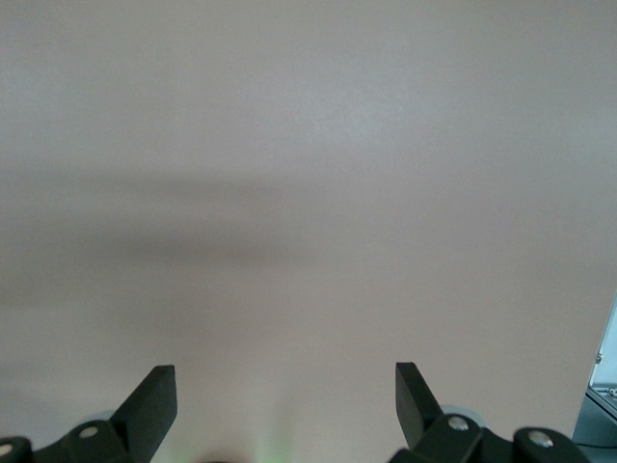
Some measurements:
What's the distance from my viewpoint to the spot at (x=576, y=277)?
630 millimeters
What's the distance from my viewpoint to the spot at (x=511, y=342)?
655 millimeters
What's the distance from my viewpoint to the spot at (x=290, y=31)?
516 millimeters
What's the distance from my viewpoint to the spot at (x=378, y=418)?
681 millimeters
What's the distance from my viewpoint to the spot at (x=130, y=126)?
536 millimeters
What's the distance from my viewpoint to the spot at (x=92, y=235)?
573 millimeters
